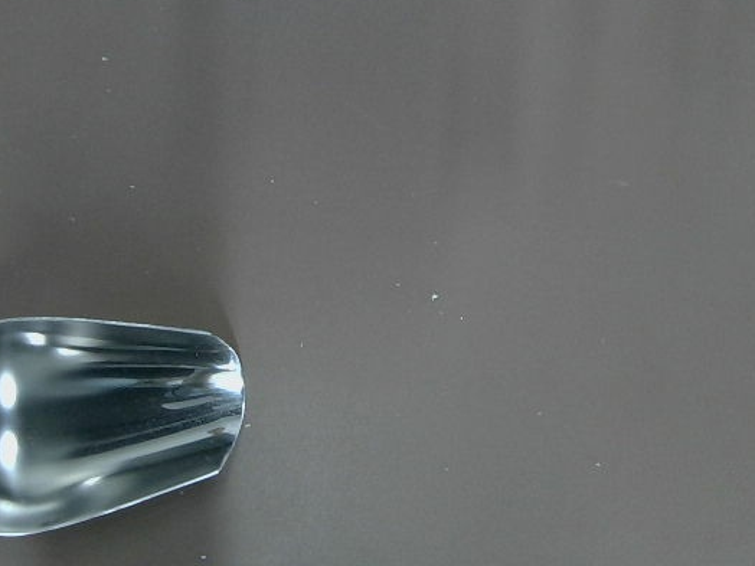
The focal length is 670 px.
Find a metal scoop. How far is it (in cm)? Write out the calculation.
Location: (66, 422)
Edge pixels: (46, 319), (46, 530)
Apparent size = 530 - 319 = 211 px
Real size: about 9.7 cm
Depth = focal length * real size / apparent size = 670 * 9.7 / 211 = 30.8 cm
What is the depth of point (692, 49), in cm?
33.4
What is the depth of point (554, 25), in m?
0.333
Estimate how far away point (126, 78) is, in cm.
33.1
